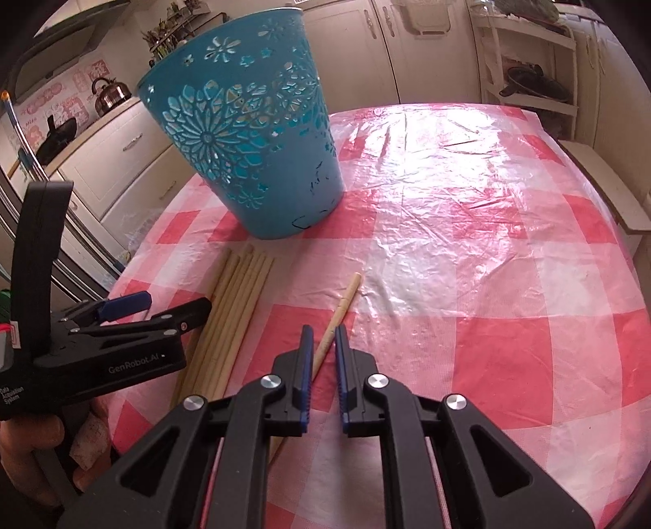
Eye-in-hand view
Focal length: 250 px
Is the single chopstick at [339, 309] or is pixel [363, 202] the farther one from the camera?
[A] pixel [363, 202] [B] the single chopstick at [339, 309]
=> A
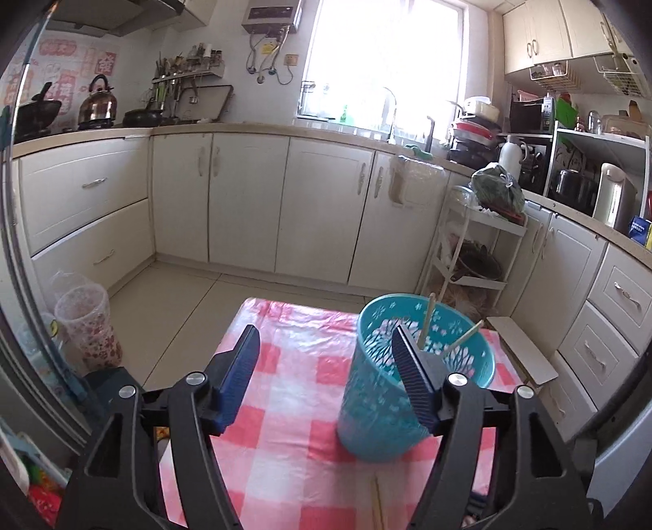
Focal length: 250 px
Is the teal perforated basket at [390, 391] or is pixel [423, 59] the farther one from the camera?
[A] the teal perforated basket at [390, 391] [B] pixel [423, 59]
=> B
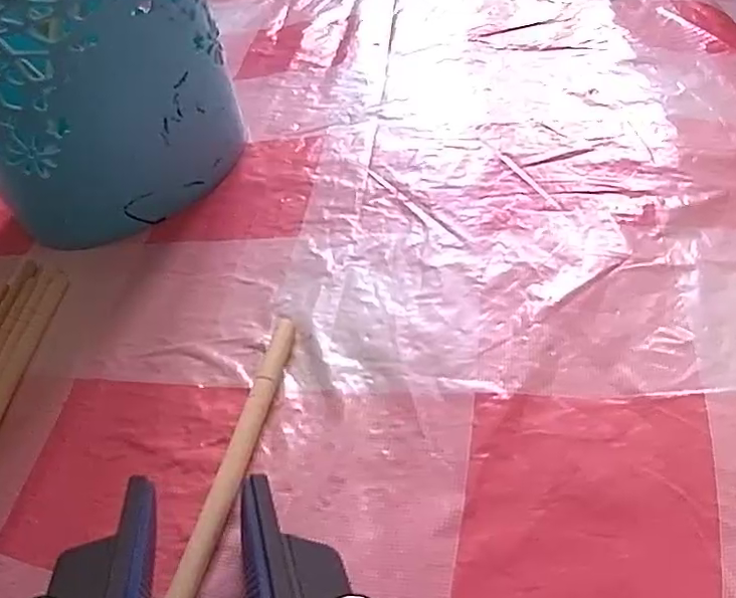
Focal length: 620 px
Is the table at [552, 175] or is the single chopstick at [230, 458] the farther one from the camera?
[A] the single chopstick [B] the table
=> B
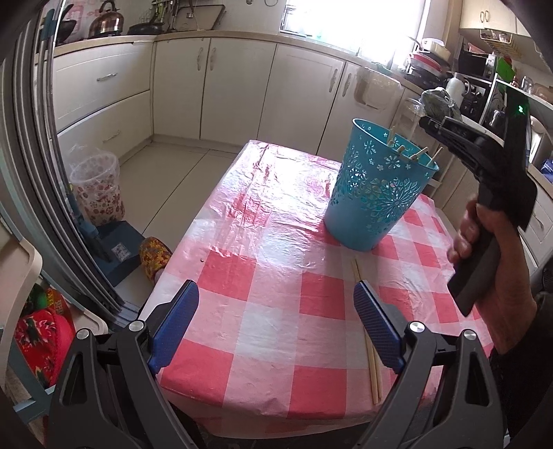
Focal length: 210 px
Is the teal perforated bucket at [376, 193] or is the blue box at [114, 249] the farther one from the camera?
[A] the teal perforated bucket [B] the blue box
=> B
